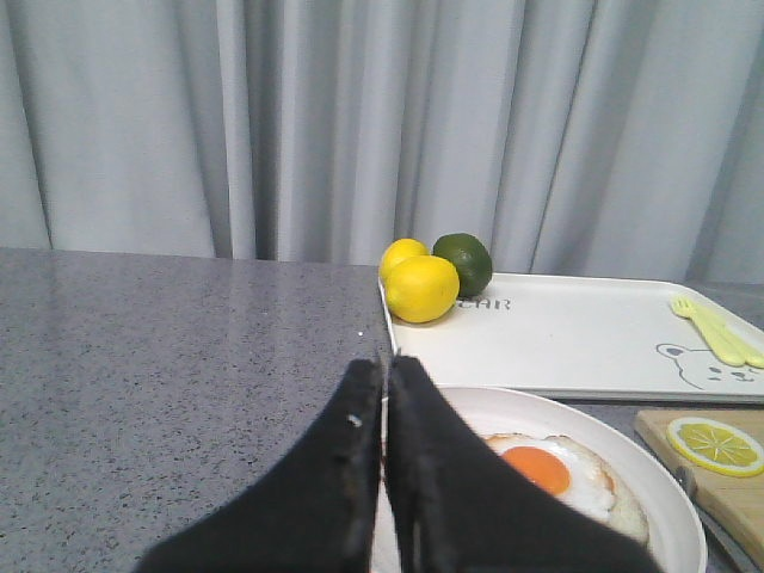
**Looking at this photo, what's the depth of the cutting board located at (733, 500)? Use a full sentence.**
From the viewpoint of this photo, the cutting board located at (733, 500) is 33.6cm away.

**gripper aperture needed for the dimpled yellow lemon located at (423, 283)? Use a full sentence.**
The dimpled yellow lemon located at (423, 283) is approximately 7.2cm in width.

**Estimate the camera's range to the dimpled yellow lemon located at (423, 283). Use a full sentence.**
Relative to the camera, the dimpled yellow lemon located at (423, 283) sits at a depth of 54.8cm.

